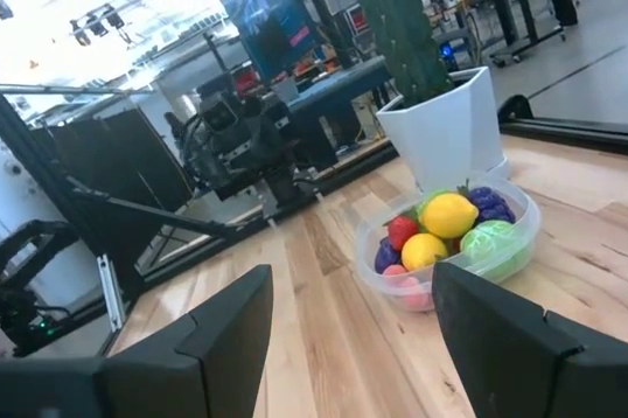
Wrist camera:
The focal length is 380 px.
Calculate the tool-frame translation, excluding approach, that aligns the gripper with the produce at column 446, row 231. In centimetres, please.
right by 10.9 / down by 8.5

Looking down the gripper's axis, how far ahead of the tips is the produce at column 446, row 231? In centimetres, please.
23.0

